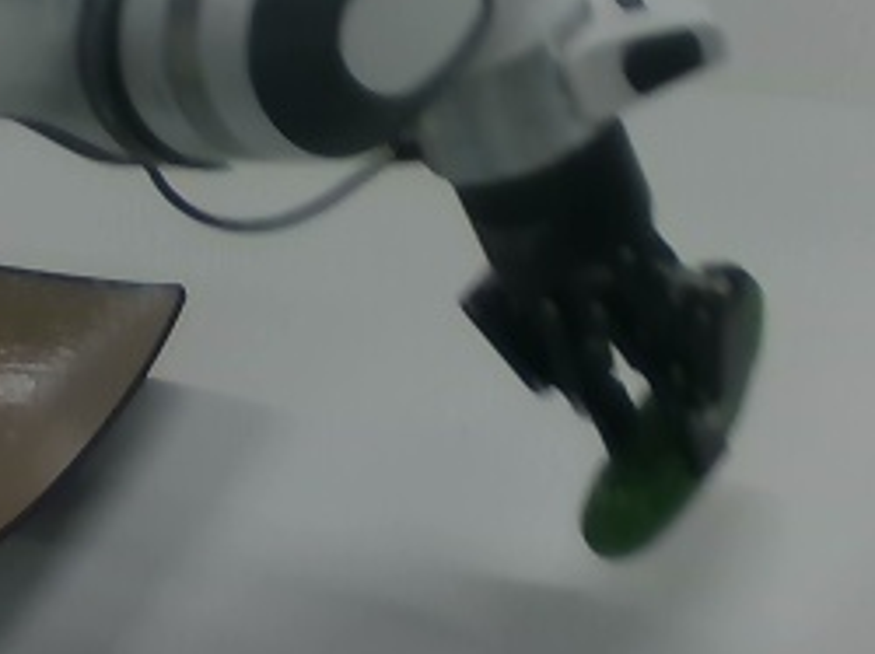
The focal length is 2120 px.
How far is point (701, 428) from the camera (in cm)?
90.3
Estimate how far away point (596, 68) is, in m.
0.820
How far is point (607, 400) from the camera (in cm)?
93.5
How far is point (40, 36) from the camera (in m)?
0.794
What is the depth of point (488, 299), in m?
0.933
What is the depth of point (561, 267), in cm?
85.2
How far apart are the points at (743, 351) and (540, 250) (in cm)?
10.2
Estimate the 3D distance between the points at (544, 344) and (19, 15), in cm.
30.2
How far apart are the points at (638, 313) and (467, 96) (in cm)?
13.1
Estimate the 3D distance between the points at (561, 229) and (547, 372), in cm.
11.5
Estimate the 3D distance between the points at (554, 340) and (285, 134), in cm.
22.1
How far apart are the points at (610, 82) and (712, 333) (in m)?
0.115
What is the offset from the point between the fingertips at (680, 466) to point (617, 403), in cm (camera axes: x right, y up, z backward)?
-2.7, 2.7, -0.3
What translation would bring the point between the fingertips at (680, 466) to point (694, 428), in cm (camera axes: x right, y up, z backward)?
0.0, 2.2, 3.6
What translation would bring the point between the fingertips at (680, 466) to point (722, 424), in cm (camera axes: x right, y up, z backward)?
1.2, 2.3, 3.3
